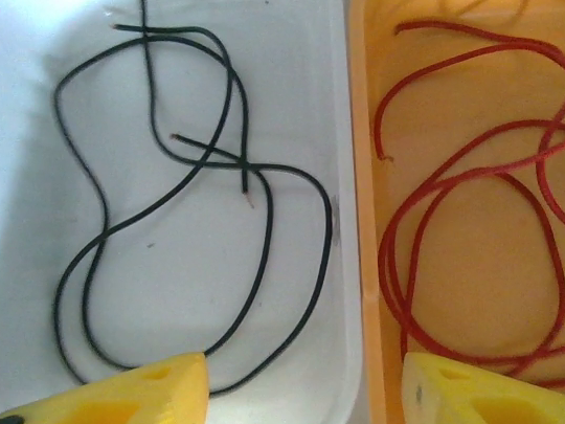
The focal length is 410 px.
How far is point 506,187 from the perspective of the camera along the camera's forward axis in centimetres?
20.0

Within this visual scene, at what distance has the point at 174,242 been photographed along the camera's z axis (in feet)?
0.725

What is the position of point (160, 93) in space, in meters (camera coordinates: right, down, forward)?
(-0.068, -0.066, 0.234)

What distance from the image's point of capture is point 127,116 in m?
0.234

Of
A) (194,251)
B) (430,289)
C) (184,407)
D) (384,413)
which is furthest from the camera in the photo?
(194,251)

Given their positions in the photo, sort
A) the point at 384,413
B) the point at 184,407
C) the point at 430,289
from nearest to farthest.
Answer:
the point at 184,407 < the point at 384,413 < the point at 430,289

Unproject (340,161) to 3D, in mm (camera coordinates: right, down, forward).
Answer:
(21, -18, 151)

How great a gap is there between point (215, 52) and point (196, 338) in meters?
0.155

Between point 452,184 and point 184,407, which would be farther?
point 452,184

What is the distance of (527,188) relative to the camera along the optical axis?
19.7cm

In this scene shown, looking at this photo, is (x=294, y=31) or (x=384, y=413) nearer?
(x=384, y=413)

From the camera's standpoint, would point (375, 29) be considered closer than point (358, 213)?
No

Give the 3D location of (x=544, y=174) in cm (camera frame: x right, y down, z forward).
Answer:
(13.1, -1.9, 19.8)

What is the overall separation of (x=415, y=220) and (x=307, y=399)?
0.104 metres

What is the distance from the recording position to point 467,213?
7.92 inches

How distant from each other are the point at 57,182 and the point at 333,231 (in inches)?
5.87

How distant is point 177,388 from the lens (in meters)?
0.074

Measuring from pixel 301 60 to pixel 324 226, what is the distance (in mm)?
90

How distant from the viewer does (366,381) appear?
0.457 ft

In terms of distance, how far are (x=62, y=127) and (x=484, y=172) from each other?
0.725 ft

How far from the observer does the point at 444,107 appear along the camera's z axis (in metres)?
0.210

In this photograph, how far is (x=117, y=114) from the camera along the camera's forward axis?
0.235m

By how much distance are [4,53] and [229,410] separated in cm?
20.2
